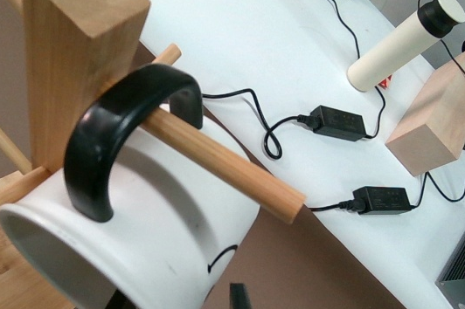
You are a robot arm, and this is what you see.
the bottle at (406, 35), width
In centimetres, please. 6.4
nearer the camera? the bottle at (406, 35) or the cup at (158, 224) cup
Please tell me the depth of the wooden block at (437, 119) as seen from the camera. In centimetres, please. 63.6
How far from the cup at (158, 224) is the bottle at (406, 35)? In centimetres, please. 68.5
